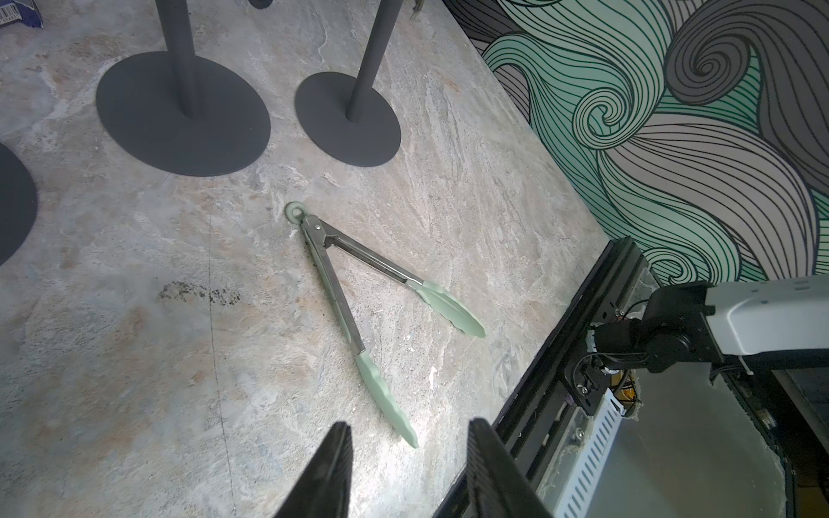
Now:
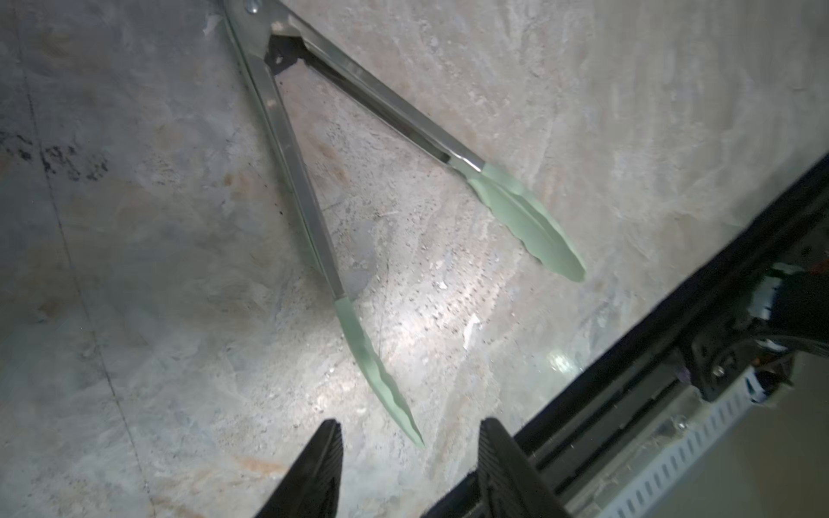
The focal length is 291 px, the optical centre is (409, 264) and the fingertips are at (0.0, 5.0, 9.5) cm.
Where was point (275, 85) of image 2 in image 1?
[324, 250]
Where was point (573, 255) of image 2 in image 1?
[479, 325]
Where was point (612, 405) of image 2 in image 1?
[533, 425]
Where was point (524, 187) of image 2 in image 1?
[444, 291]
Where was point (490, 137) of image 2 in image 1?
[423, 270]
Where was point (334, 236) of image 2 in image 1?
[354, 321]
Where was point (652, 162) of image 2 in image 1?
[506, 276]
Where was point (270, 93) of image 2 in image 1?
[323, 252]
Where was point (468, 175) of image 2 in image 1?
[416, 288]
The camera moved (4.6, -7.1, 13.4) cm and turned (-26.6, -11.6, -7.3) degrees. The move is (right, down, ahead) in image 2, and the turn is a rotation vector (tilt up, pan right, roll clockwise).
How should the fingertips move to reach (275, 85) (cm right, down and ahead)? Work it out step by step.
Same point in image 1: (324, 250)
Lens distortion: small
Without the rotation = (324, 250) rotated by (26.6, 11.6, 7.3) degrees = (390, 95)
Disparity in x = 390 − 275 = 115 px
Pixels from centre = 390 − 409 = -19 px
Depth = (focal length × move right − pixels from centre × move ahead) / disparity = (291 × 4.6 − (-19) × 13.4) / 115 = (1338.6 − (-254.6)) / 115 = 1593.2 / 115 = 13.9 cm
Right of the camera ≈ -6.4 cm
Down from the camera ≈ -8.0 cm
From the fingertips = (right, down, depth) − fingertips = (-6.4, -8.0, 13.9) − (0.0, 5.0, 9.5) = (-6.4, -13.0, 4.4) cm
Would closing now pinch that exact spot? no
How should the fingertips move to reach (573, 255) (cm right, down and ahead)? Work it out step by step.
Same point in image 1: (479, 325)
Lens distortion: small, but non-square pixels can throw off triangulation
Estimated depth ≈ 19.6 cm
Right of the camera = (x − centre x) × depth / focal length = (573 − 409) × 19.6 / 291 = 11.0 cm
Down from the camera = (y − centre y) × depth / focal length = (255 − 264) × 19.6 / 291 = -0.6 cm
From the fingertips = (right, down, depth) − fingertips = (11.0, -0.6, 19.6) − (0.0, 5.0, 9.5) = (11.0, -5.6, 10.1) cm
Would closing now pinch that exact spot? no
